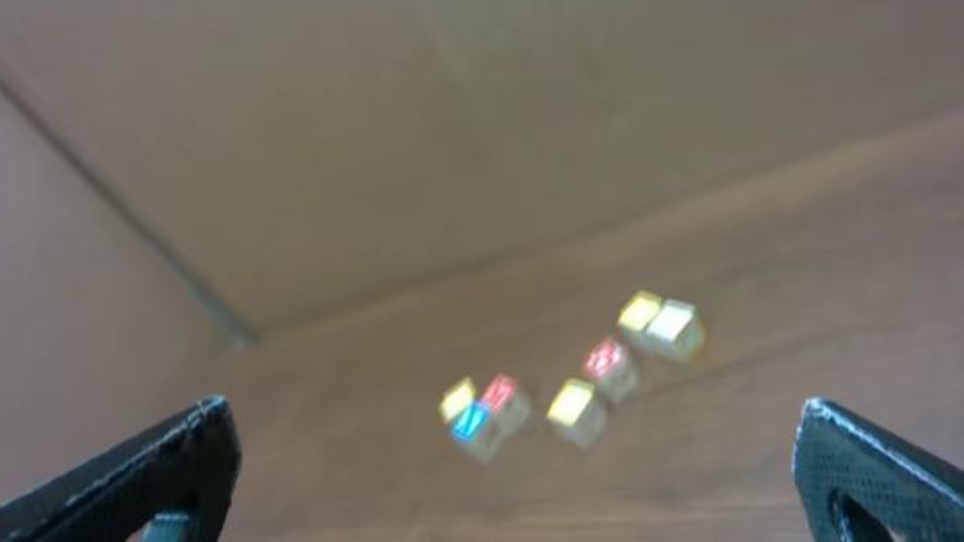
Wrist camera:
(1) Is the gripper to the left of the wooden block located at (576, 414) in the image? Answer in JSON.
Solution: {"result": true}
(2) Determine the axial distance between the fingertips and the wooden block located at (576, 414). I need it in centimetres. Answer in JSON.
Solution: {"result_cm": 27.0}
